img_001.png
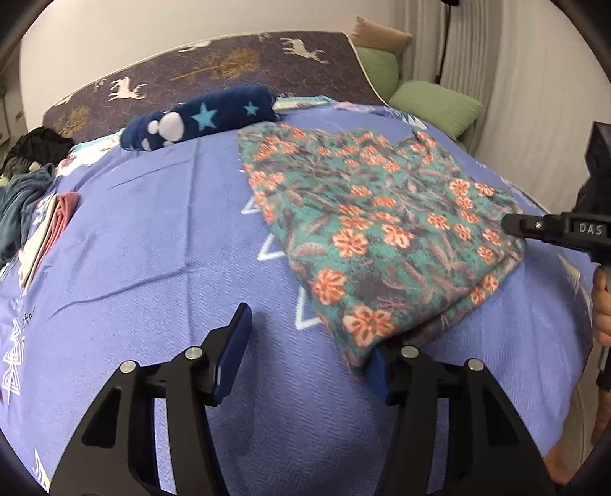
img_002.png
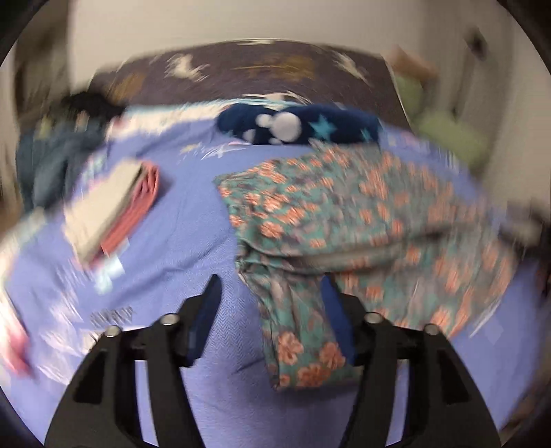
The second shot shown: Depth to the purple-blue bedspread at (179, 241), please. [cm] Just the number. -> 22.1
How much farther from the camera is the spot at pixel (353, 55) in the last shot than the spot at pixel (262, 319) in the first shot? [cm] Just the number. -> 84.0
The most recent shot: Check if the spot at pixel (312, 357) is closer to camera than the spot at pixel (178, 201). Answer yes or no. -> Yes
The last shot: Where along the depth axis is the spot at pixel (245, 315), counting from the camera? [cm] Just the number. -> 15.4
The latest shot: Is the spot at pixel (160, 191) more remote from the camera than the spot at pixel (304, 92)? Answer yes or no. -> No
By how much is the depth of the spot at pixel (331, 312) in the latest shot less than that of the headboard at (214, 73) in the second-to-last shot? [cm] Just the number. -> 76.0
